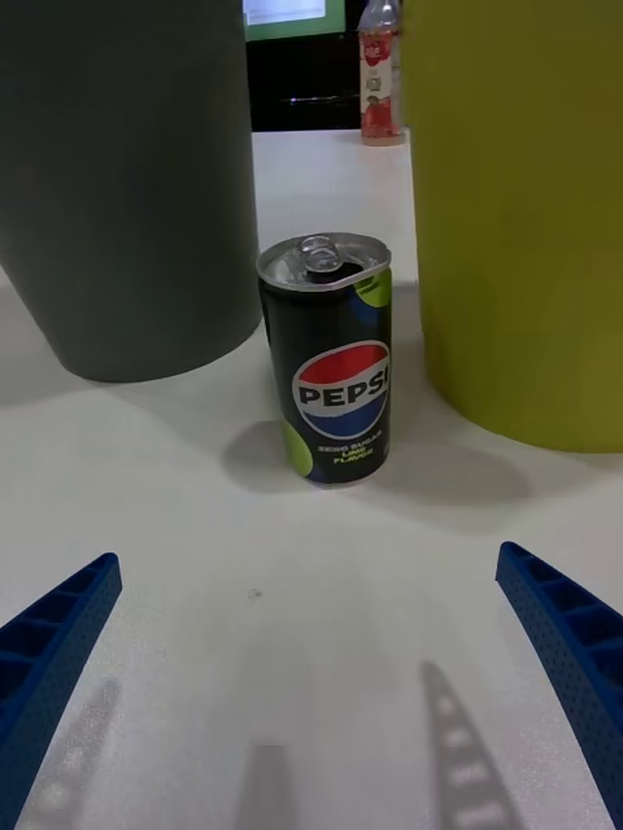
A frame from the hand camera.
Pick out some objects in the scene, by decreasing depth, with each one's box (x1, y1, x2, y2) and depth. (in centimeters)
green monitor: [244, 0, 345, 42], 298.8 cm
dark gray bucket: [0, 0, 260, 381], 27.1 cm
black pepsi can: [258, 233, 392, 485], 18.2 cm
yellow-green bucket: [404, 0, 623, 451], 16.5 cm

